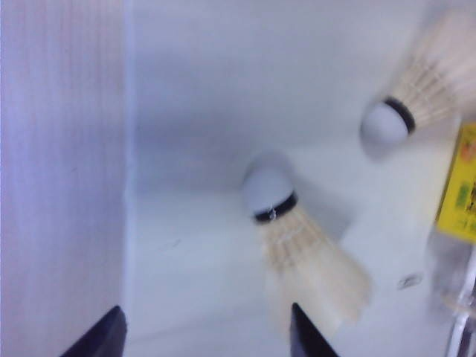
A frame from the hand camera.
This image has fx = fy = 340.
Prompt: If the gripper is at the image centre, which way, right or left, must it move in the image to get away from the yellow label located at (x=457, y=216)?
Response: Left

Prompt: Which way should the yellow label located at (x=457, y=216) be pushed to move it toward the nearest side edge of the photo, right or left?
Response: Right

